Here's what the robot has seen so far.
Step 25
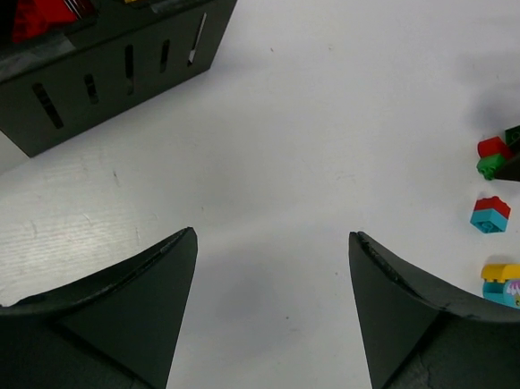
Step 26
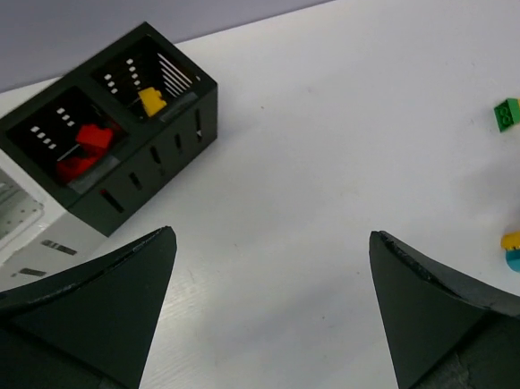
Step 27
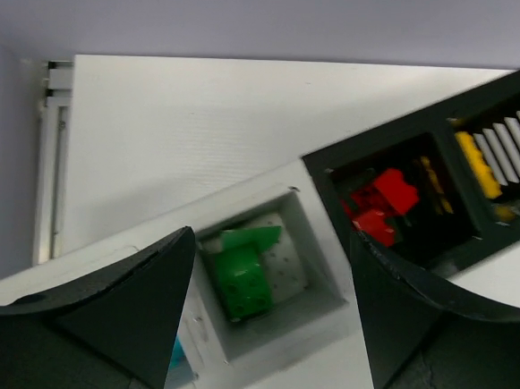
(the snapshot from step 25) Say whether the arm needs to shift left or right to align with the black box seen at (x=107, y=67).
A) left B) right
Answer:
A)
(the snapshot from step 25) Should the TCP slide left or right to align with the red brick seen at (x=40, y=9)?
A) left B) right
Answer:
A)
